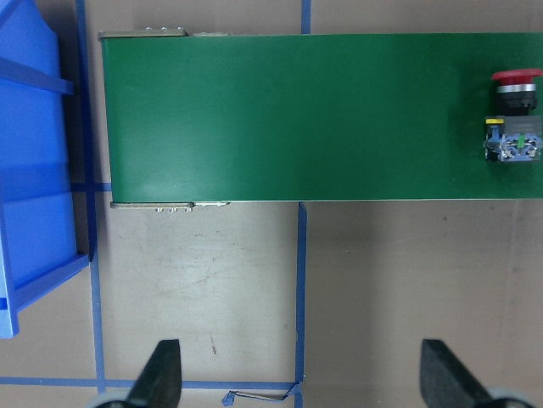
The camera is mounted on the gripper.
Operator: distance camera the point at x=212, y=58
Robot: 35.9 centimetres.
Operator: Is distance camera to the point at x=330, y=169 smaller than 20 centimetres?
Robot: no
Operator: Relative to the camera, is the point at x=82, y=222 farther off than the point at x=119, y=93?
Robot: yes
Operator: Could you estimate how far the point at x=225, y=18 is from the camera?
Robot: That's 41.8 centimetres.
